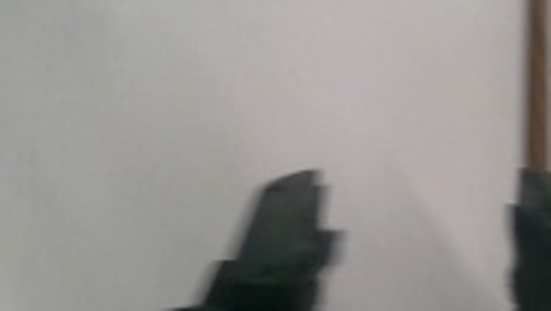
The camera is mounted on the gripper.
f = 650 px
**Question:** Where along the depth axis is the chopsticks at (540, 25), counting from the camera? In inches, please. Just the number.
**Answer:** 6.3

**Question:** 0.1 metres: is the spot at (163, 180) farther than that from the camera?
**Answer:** Yes.

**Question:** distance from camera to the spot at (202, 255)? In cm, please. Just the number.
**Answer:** 17.1

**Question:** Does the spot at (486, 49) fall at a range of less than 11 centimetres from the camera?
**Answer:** No.

